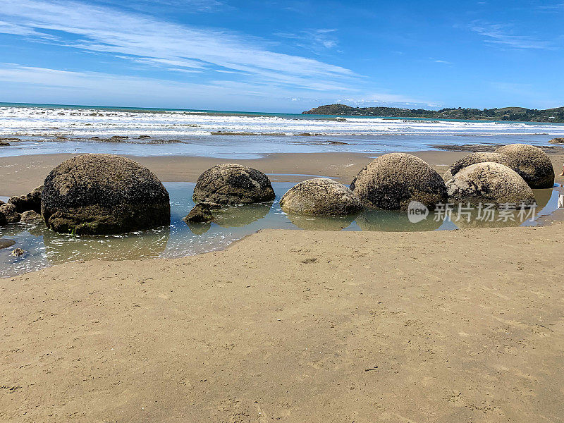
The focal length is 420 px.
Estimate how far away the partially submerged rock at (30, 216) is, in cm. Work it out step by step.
Edges: (20, 218), (41, 216)
Real size ≈ 35.1 cm
Size in the image = √((41 - 20)² + (218 - 216)²) = 21 px
Depth = focal length · real size / size in the image = 420 · 35.1 / 21 = 702.0 cm
